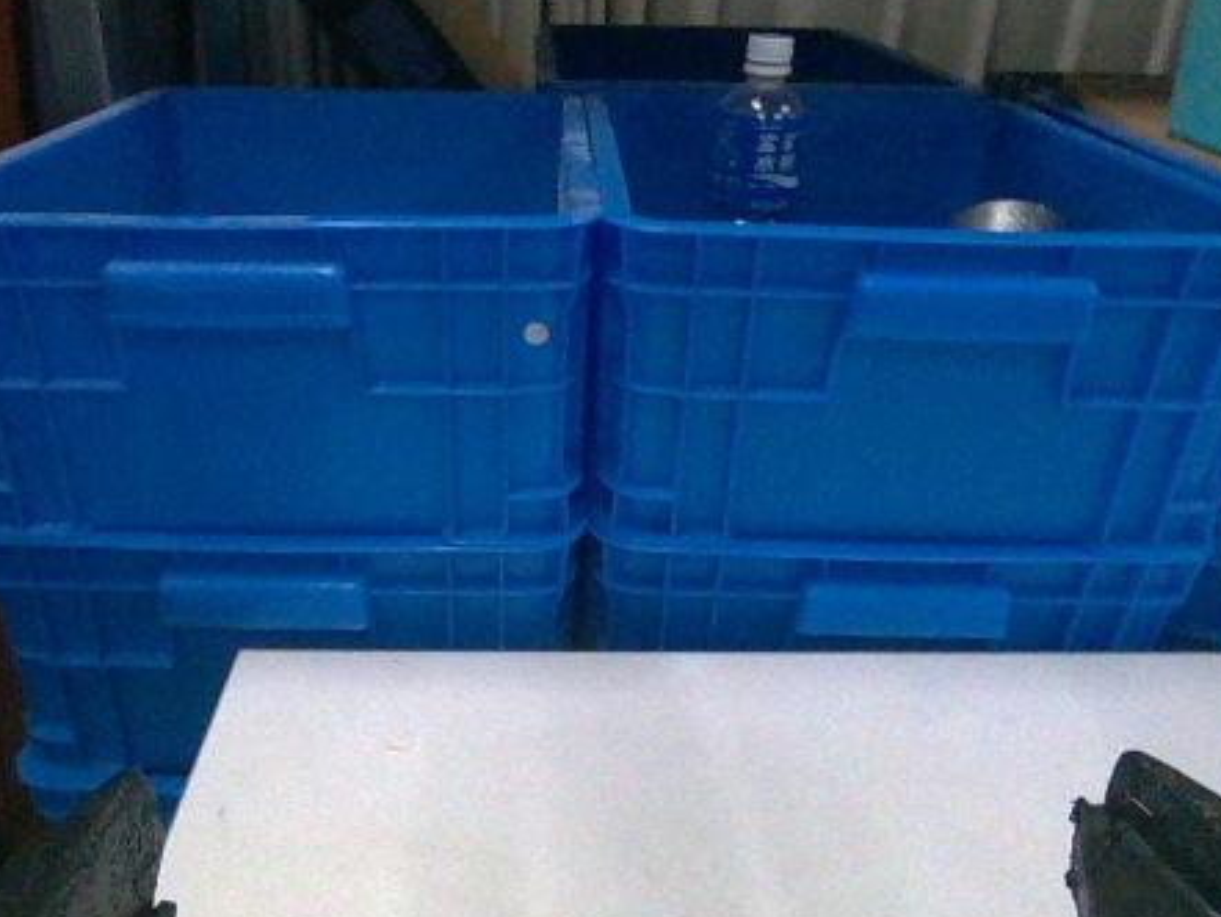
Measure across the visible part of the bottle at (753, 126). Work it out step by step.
Actual size ≈ 5.8 cm
Opposite edges: (715, 124), (801, 129)
Size in the image = √((801 − 715)² + (129 − 124)²) = 86 px
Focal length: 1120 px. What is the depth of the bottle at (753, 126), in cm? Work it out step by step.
Distance from the camera = focal length × actual size ÷ size in the image = 1120 × 5.8 ÷ 86 = 75.5 cm
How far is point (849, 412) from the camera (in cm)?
51.4
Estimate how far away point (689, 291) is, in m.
0.485
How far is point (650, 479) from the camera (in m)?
0.538
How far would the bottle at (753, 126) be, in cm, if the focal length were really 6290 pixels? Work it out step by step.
Distance from the camera = focal length × actual size ÷ size in the image = 6290 × 5.8 ÷ 86 = 424.2 cm
